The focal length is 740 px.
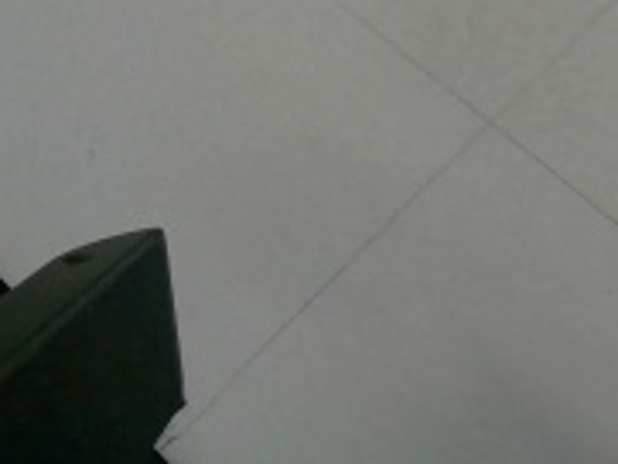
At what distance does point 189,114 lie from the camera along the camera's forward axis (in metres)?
0.203

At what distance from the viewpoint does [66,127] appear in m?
0.208

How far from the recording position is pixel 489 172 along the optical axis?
0.182m

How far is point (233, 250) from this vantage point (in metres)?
0.187

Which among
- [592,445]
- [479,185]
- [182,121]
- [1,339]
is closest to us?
[1,339]

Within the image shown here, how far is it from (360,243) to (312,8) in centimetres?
7.1

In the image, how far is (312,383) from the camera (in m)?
0.172

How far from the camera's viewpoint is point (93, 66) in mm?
213

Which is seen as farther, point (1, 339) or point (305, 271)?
point (305, 271)

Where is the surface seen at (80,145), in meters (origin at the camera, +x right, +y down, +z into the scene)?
(-0.057, -0.023, 0.206)

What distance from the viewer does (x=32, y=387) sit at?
68 millimetres

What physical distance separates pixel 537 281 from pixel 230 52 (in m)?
0.103

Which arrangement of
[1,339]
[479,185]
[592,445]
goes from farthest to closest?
[479,185], [592,445], [1,339]

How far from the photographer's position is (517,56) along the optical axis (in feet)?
0.629

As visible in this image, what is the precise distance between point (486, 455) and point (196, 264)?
82 millimetres

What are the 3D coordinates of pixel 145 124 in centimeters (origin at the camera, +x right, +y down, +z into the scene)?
(-4.1, -2.8, 20.4)

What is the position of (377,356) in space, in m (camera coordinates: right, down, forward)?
(0.016, 0.029, 0.171)

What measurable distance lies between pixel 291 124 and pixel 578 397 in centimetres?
9.8

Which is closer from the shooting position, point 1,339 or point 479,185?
point 1,339

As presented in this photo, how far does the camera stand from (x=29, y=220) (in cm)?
20.0

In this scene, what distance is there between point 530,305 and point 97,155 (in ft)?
0.380

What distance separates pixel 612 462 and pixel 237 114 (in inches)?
4.94
